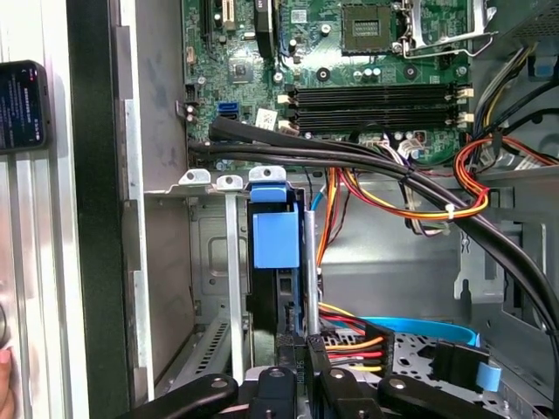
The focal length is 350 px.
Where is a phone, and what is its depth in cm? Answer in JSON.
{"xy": [22, 105], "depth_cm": 30.8}
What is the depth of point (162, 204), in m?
0.247
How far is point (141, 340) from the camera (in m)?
0.156
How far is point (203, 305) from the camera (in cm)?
31.8
